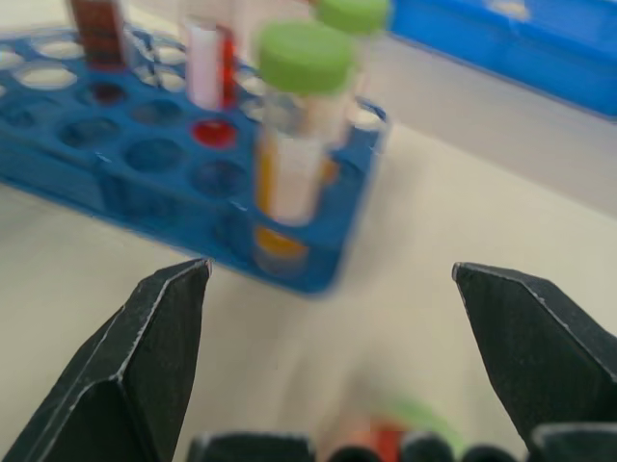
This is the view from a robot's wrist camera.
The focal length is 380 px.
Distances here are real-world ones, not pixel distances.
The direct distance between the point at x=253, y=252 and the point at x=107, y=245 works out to 7.6 cm.
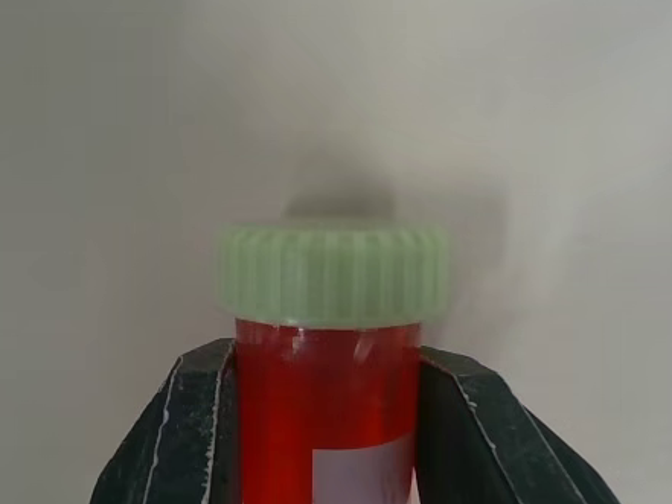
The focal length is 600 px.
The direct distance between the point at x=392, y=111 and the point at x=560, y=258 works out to 3.9 cm.
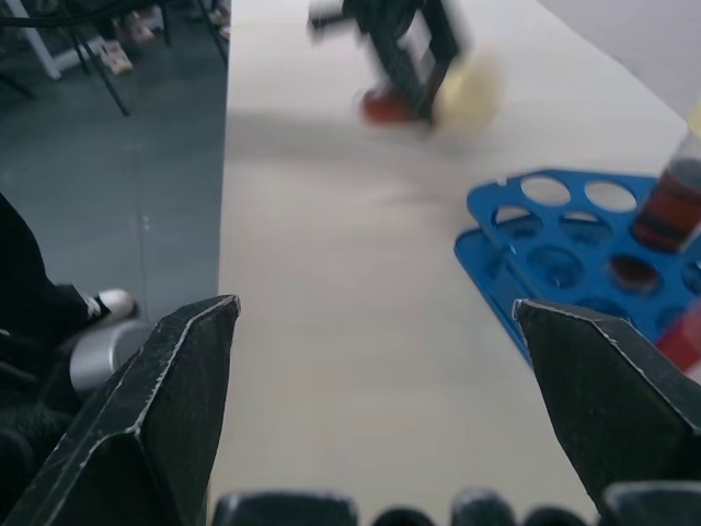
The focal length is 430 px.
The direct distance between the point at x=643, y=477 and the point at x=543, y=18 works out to 57.3 cm.
